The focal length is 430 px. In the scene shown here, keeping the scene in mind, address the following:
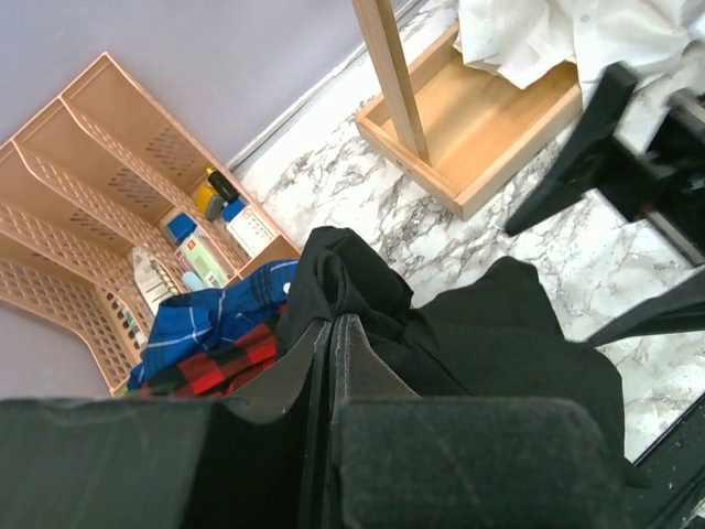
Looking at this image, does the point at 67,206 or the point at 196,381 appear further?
the point at 67,206

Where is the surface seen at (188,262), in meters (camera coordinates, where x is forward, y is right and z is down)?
(0.660, -0.257, -0.012)

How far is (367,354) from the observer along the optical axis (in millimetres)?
103

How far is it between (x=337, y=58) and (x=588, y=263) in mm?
559

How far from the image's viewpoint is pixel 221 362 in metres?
0.47

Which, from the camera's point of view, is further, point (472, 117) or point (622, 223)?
point (472, 117)

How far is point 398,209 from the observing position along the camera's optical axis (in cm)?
66.2

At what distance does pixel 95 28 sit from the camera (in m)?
0.53

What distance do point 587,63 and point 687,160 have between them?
0.42 metres

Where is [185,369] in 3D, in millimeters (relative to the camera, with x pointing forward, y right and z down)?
(476, -189, 110)

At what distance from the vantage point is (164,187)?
64.7 cm

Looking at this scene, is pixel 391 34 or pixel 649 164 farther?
pixel 391 34

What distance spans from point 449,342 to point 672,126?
7.45 inches

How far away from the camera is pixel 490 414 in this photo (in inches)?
1.29

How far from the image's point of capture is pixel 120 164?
0.66 meters

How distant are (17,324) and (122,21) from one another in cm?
41.7

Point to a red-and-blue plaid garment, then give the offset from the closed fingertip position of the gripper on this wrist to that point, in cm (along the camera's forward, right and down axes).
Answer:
(209, 331), offset (31.1, -14.9, 4.6)

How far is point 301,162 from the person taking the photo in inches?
29.31
